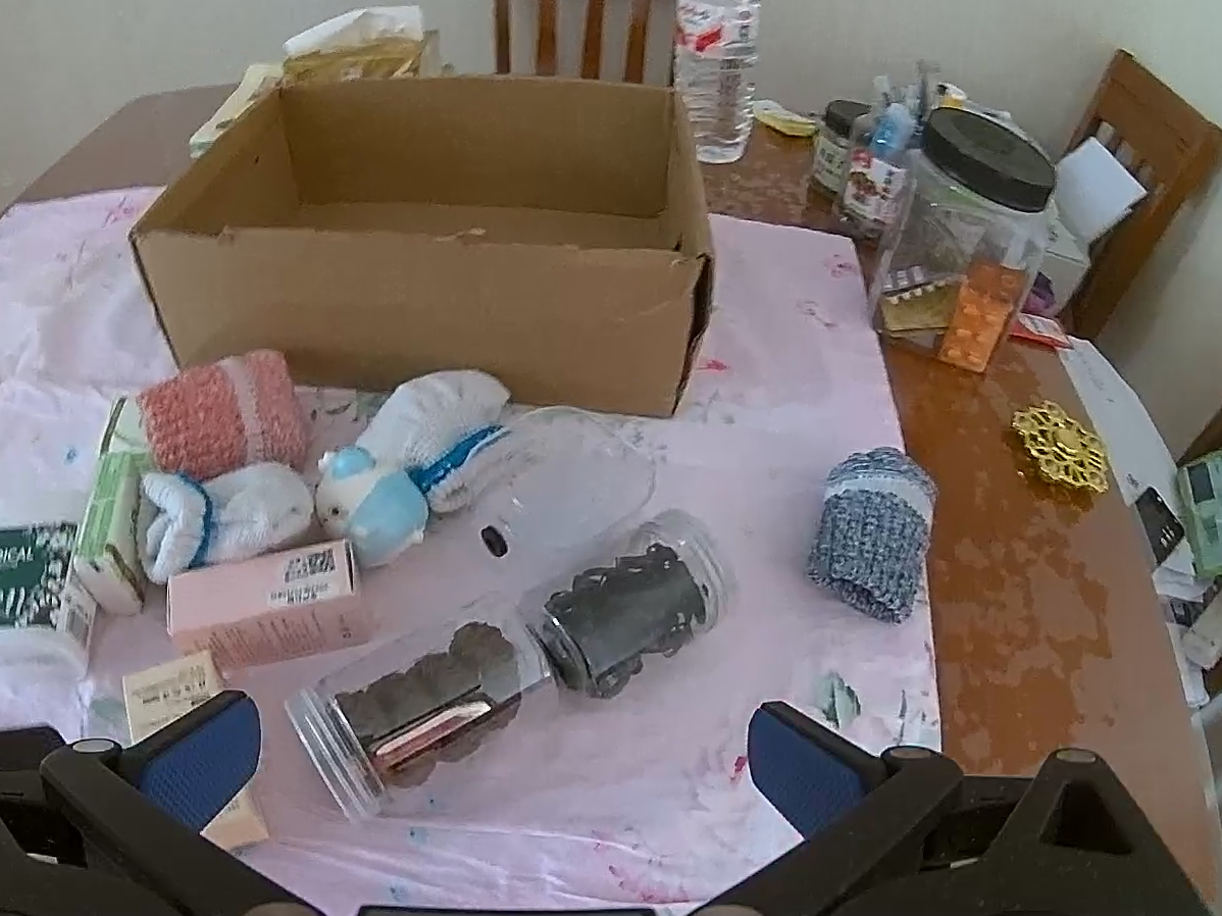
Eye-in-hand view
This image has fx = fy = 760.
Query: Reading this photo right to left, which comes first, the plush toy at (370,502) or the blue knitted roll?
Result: the blue knitted roll
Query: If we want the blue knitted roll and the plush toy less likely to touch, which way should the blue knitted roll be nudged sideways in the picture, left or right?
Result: right
